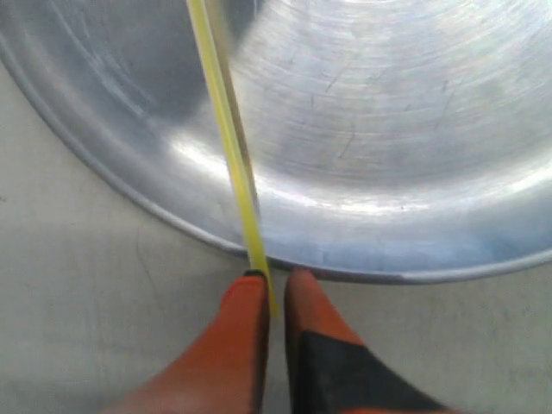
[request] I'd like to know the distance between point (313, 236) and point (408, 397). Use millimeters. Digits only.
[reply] 71
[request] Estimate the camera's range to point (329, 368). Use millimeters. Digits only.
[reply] 71
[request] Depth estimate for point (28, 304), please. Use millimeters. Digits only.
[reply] 160
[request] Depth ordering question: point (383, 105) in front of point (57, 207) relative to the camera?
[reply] Yes
